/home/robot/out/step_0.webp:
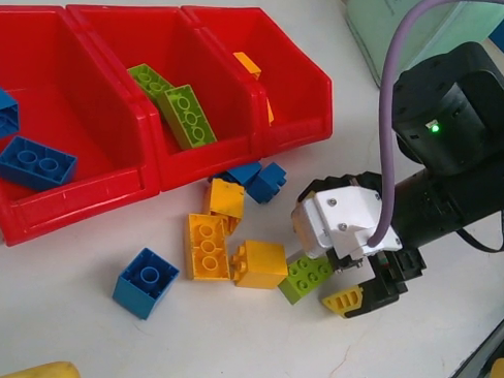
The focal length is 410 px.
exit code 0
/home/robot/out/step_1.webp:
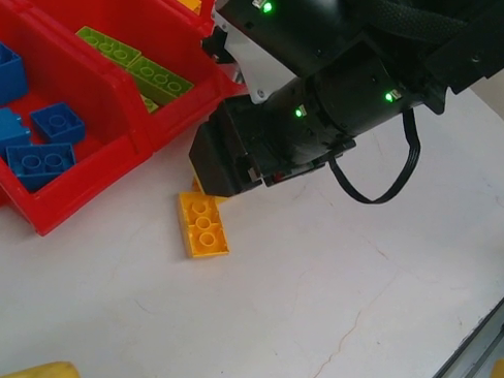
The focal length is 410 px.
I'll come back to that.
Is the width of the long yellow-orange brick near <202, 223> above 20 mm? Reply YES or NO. YES
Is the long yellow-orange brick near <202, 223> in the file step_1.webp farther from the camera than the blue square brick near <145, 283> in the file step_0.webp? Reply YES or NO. YES
